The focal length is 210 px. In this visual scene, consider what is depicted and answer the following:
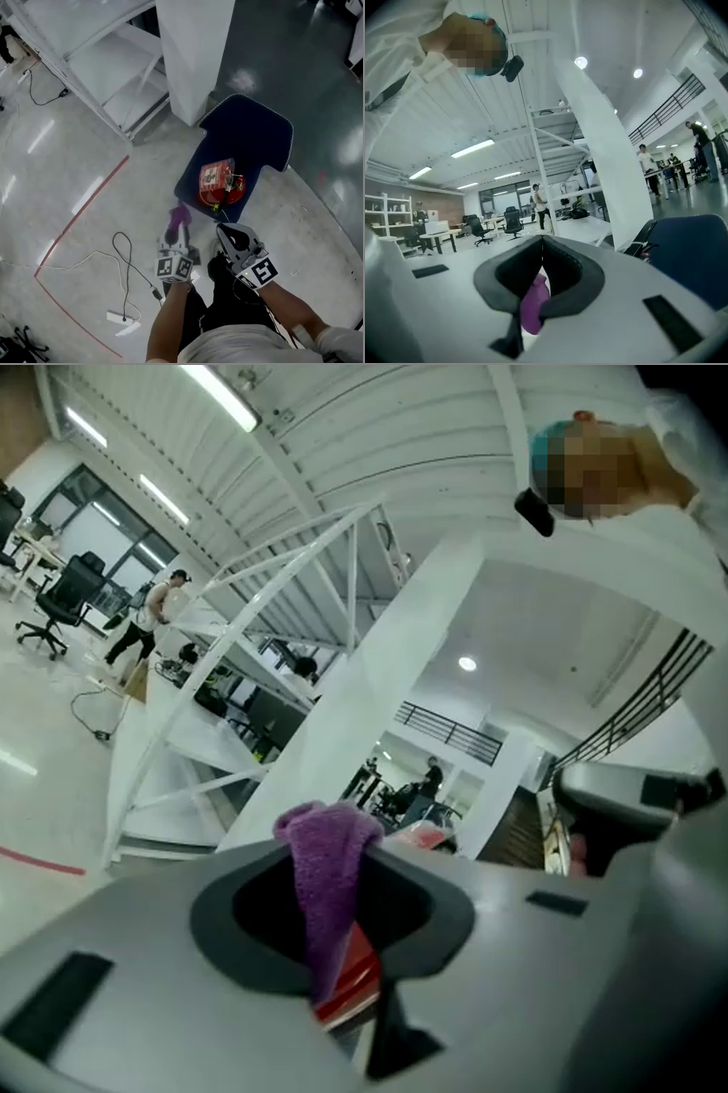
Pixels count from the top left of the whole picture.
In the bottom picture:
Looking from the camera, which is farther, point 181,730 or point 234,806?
point 234,806

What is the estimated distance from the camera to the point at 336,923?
73 millimetres

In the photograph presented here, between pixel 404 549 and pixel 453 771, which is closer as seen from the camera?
pixel 404 549

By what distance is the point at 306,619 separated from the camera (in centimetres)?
108.2

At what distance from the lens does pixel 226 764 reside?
2.329 ft

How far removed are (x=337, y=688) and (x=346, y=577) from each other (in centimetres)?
85.1

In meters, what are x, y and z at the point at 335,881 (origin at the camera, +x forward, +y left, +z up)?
(0.078, 0.010, -0.064)

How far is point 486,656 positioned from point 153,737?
254.73 inches

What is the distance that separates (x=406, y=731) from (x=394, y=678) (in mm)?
5670

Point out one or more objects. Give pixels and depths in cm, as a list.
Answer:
- purple cloth (329, 894): 7.5 cm

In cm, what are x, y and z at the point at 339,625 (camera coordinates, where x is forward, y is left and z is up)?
(98.1, 11.1, 50.5)

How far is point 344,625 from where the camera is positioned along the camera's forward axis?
3.110ft

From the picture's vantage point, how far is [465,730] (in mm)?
5930

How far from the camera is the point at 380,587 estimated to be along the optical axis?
1.122m

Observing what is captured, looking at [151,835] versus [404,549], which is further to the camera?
[404,549]

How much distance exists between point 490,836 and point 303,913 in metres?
2.388

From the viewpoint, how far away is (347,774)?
87.9 cm

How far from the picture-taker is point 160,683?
87.3 cm
